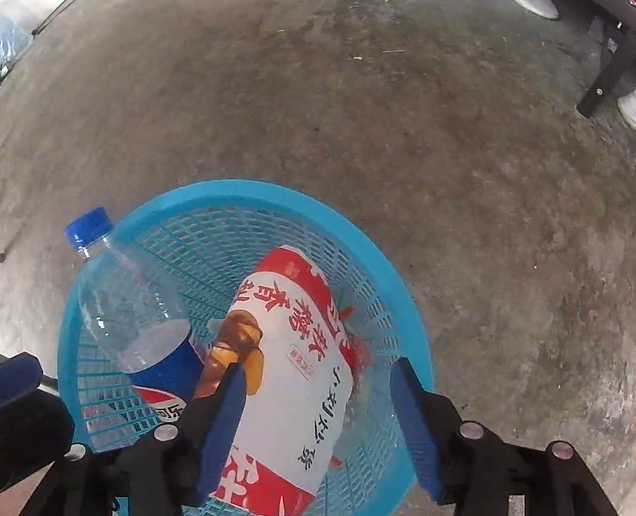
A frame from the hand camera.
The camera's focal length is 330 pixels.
I need to know: is pixel (116, 141) over 23 cm from the camera?
a) Yes
b) No
Answer:
a
I need to know: is pixel (335, 343) over 10 cm from the camera?
a) Yes
b) No
Answer:
a
I need to know: is pixel (427, 134) over 20 cm from the camera?
a) Yes
b) No
Answer:
a
I need to know: is pixel (548, 287) over 50 cm from the camera?
a) Yes
b) No
Answer:
b
I need to know: is pixel (383, 292) over 20 cm from the camera?
a) Yes
b) No
Answer:
b
I need to know: is pixel (487, 202) over 70 cm from the camera?
a) No
b) Yes
Answer:
a
